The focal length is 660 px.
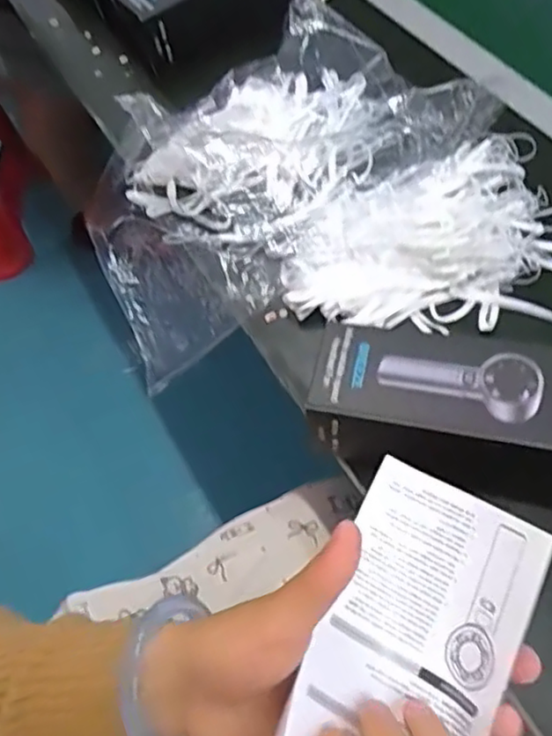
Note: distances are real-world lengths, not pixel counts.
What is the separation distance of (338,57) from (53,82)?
0.79 metres

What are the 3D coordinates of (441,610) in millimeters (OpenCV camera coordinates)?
(71, 103, 280)

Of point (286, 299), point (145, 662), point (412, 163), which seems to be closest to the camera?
point (145, 662)

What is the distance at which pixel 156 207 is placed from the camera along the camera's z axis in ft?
1.80

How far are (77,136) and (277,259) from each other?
1020 mm

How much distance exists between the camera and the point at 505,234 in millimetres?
473

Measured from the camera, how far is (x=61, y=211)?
5.138 feet

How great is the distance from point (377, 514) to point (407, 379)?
0.10 metres

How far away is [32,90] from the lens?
1.21 metres

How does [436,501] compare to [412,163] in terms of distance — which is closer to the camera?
[436,501]

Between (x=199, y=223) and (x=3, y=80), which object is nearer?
(x=199, y=223)

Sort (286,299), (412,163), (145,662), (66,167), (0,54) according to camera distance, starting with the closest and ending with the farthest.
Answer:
(145,662), (286,299), (412,163), (0,54), (66,167)

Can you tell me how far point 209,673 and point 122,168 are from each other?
406mm

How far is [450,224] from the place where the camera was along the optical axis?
0.46 meters

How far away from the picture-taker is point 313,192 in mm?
535

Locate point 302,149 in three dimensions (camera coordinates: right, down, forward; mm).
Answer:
(22, -179, 539)

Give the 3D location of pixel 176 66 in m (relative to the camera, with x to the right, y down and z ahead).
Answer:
(-0.100, -0.304, 0.669)

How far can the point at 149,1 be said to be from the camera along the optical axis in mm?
606

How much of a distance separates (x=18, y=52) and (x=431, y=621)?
1123mm

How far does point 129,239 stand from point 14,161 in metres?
1.06

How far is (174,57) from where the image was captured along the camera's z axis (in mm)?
657

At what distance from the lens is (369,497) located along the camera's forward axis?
29.7 centimetres

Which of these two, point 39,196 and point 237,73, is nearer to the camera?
point 237,73
